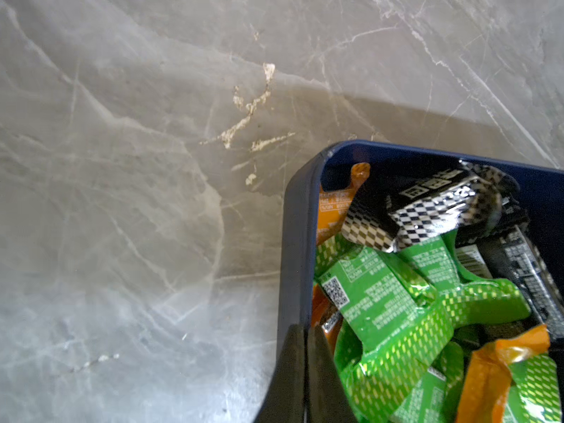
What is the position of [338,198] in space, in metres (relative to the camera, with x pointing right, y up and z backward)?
(0.032, 0.007, -0.128)

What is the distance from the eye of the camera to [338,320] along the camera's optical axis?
0.398 ft

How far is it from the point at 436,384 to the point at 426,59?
8.42 inches

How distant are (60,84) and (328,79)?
15.4cm

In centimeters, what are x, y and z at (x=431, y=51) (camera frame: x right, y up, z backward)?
(12.2, 12.3, -18.0)

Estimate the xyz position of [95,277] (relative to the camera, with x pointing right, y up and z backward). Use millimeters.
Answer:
(-96, -32, -132)

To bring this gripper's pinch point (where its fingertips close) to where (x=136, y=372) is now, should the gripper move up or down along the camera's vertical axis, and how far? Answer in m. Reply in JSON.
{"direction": "down", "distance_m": 0.032}

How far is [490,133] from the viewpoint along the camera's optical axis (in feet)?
0.614

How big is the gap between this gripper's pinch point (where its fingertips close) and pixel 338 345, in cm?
3.3

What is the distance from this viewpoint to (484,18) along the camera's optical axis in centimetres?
19.3

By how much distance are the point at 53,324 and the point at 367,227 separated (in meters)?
0.163

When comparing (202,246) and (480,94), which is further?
(480,94)

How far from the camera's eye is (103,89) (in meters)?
0.137

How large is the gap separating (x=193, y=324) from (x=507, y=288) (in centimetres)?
17.4

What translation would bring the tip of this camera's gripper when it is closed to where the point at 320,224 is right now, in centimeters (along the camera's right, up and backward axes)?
(1.3, 4.1, -3.3)

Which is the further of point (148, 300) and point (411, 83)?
point (411, 83)

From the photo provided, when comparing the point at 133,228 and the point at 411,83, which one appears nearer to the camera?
the point at 133,228

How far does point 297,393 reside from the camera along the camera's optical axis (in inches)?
2.54

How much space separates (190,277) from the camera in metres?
0.140

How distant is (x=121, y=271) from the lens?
13.4 centimetres

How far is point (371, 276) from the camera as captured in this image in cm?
11.7

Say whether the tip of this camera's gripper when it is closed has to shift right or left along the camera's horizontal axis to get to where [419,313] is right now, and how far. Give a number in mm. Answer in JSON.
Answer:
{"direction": "right", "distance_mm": 63}

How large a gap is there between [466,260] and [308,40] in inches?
6.56

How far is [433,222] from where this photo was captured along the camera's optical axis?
0.108m

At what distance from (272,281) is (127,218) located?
87 mm
